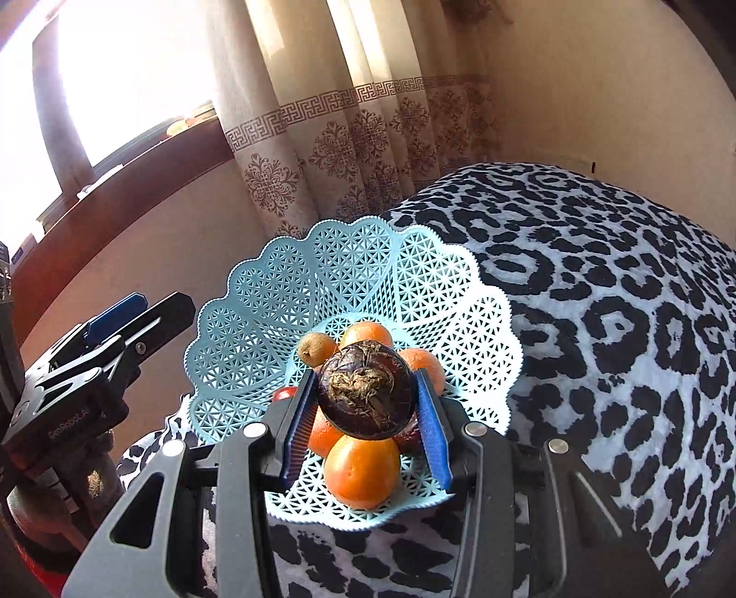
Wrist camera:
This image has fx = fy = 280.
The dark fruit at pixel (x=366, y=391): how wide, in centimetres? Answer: 3.9 centimeters
